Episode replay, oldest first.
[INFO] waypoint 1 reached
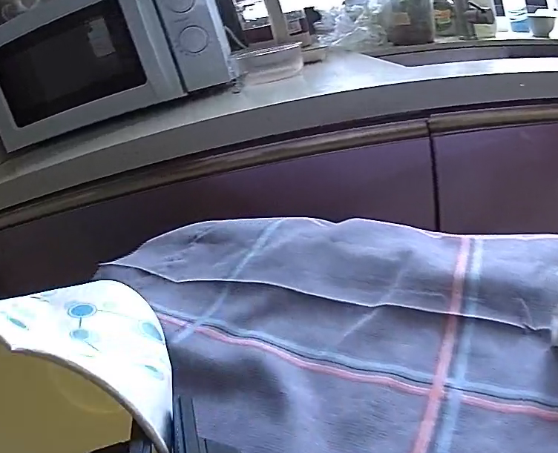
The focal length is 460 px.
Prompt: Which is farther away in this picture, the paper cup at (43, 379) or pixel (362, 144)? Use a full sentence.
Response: Comparing pixel (362, 144) and the paper cup at (43, 379), the more distant object is pixel (362, 144).

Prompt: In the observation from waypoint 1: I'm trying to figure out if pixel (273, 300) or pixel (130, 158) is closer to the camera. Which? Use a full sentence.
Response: Between pixel (273, 300) and pixel (130, 158), the one more in the foreground is pixel (273, 300).

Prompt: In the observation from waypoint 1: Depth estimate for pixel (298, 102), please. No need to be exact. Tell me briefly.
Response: Along the camera's viewing axis, pixel (298, 102) is 0.57 m out.

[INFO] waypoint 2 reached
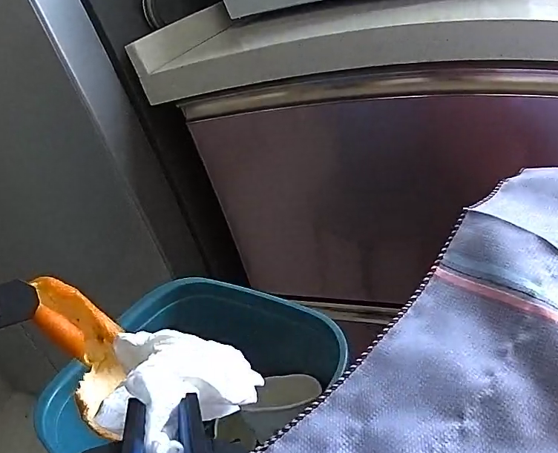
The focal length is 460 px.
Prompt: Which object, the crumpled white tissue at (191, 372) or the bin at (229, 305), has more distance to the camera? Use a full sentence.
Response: In this photo, of the crumpled white tissue at (191, 372) and the bin at (229, 305), the more distant one is the bin.

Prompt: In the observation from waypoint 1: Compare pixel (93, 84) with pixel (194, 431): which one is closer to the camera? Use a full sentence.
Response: From the camera's viewpoint, the closer of pixel (93, 84) and pixel (194, 431) is pixel (194, 431).

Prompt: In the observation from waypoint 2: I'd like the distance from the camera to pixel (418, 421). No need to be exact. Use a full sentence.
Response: The estimated depth of pixel (418, 421) from the camera is 0.17 m.

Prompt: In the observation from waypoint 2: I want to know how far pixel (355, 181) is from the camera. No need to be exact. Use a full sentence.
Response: From where the picture was taken, pixel (355, 181) is about 0.53 m away.

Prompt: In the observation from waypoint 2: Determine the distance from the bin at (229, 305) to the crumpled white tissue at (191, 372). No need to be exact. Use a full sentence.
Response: The crumpled white tissue at (191, 372) lies at a distance from the bin at (229, 305) of about 0.24 m.

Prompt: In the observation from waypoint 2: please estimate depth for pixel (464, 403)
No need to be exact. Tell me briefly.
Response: The distance between the lens and pixel (464, 403) is 0.17 m.

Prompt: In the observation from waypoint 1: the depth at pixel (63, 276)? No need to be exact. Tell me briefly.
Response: The z-distance from the camera to pixel (63, 276) is 0.65 m.

